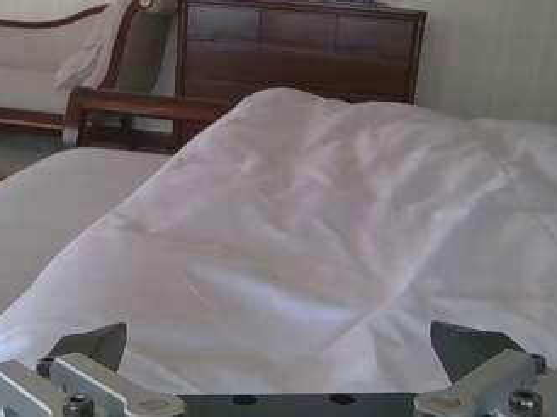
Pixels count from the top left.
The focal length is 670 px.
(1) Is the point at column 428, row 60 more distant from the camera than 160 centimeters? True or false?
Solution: True.
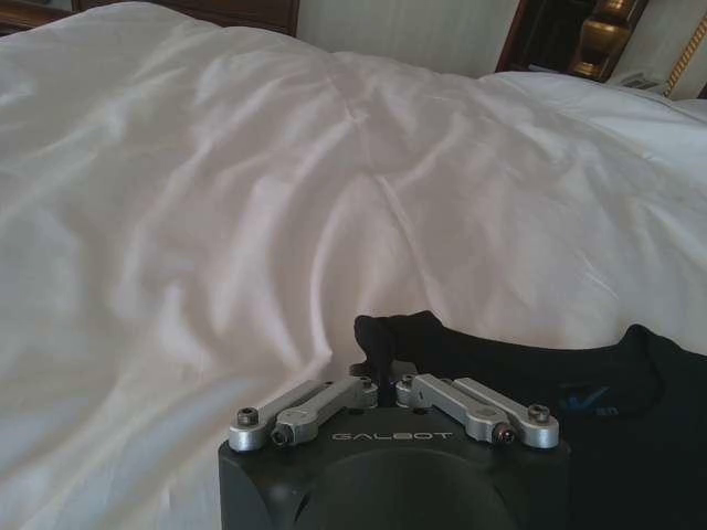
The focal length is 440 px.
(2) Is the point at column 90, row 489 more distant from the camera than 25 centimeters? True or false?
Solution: False.
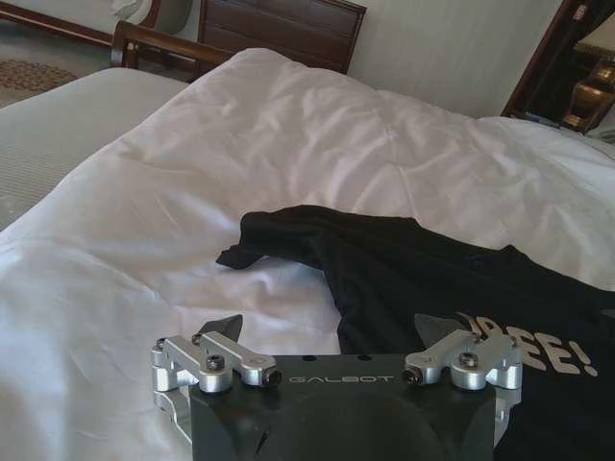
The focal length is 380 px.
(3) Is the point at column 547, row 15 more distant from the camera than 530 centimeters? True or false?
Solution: False.
